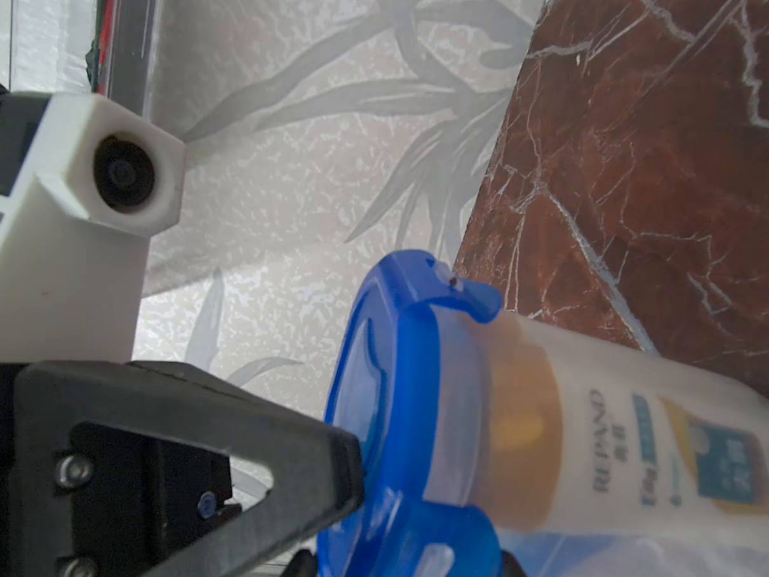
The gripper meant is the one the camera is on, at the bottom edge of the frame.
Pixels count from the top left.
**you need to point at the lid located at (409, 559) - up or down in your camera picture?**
up

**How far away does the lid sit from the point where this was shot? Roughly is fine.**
84 mm

